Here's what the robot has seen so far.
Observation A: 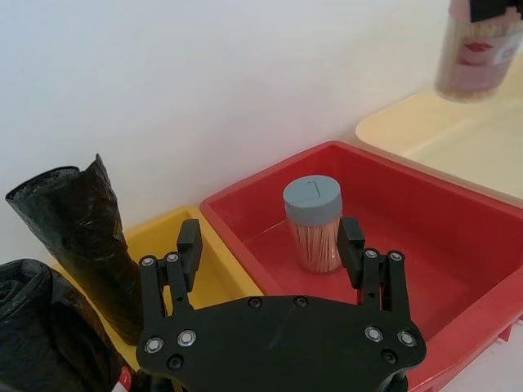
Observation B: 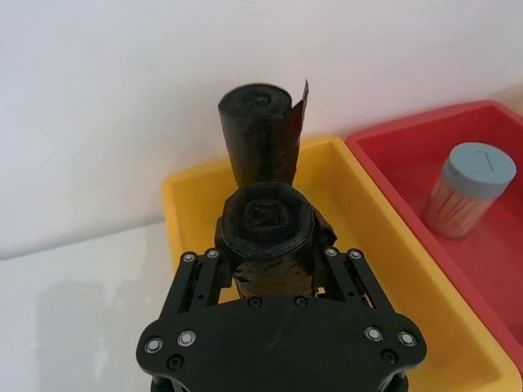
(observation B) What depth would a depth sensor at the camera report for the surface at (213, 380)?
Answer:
8.9 cm from the camera.
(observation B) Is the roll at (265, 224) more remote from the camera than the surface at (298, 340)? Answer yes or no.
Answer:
yes
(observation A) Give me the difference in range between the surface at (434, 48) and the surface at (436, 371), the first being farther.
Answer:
The surface at (434, 48) is 30.2 cm farther back.
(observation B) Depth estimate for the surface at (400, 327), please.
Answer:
The depth is 10.5 cm.
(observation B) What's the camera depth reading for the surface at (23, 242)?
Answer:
Looks like 34.9 cm.
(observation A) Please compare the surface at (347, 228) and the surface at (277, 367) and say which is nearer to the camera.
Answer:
The surface at (277, 367) is in front.
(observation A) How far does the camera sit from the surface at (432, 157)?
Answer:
Depth: 45.4 cm.
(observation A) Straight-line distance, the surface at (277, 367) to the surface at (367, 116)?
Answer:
Looks like 40.7 cm.
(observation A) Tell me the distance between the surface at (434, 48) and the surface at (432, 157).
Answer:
That's roughly 15.6 cm.
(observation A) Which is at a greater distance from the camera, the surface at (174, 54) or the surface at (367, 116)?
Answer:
It would be the surface at (367, 116).
